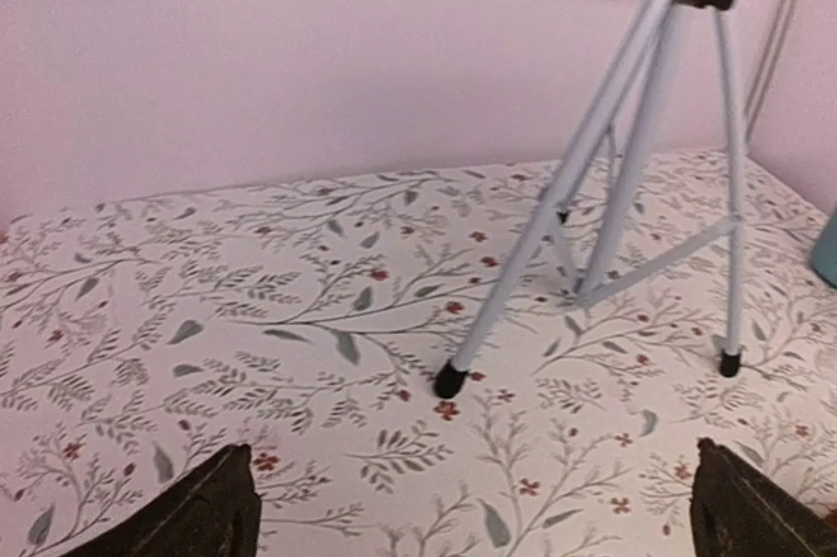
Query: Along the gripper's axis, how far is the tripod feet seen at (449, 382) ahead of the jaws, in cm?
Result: Something like 20.0cm.
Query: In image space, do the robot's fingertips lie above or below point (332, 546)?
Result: In the photo, the robot's fingertips are above point (332, 546).
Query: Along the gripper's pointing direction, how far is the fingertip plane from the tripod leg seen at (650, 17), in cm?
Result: 23.5cm.
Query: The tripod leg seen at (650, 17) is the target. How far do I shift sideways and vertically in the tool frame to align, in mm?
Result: Move the gripper 102mm right and 77mm up.
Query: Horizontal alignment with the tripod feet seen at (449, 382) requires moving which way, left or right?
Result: For the tripod feet seen at (449, 382), it's left.
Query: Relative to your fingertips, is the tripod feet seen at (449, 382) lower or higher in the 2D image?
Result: In the 2D image, the tripod feet seen at (449, 382) appears higher than the fingertips.
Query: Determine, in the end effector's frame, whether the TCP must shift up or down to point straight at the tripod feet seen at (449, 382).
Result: It's down in the gripper's frame.
